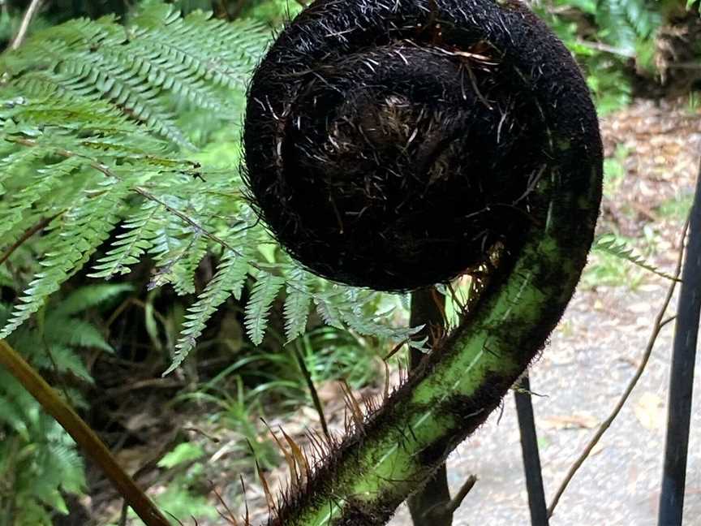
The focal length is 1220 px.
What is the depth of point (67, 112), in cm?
56.4
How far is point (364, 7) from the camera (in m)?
0.407
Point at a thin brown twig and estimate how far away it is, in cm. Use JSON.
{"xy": [630, 385], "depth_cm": 62.9}
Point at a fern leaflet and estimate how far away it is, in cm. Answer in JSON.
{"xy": [261, 305], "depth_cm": 54.3}
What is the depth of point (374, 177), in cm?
40.0
